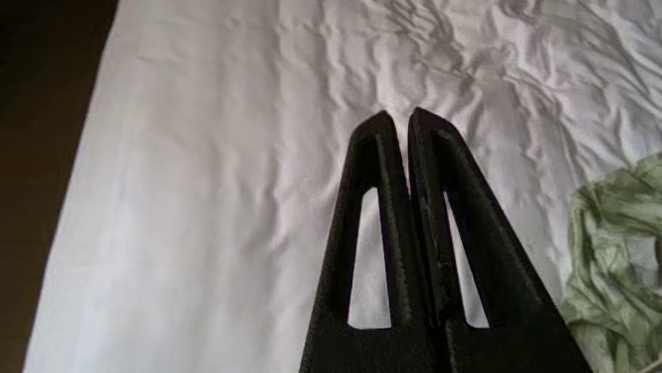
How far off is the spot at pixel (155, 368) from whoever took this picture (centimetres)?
It's about 62.3 centimetres away.
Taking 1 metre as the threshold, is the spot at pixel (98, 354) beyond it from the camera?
nope
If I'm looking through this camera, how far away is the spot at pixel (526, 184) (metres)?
Roughly 0.773 metres.
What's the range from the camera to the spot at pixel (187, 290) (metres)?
Approximately 0.667 metres.
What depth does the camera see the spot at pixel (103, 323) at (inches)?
The spot at pixel (103, 323) sits about 25.3 inches away.
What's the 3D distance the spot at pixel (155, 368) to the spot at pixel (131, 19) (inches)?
Roughly 18.9 inches in a straight line.
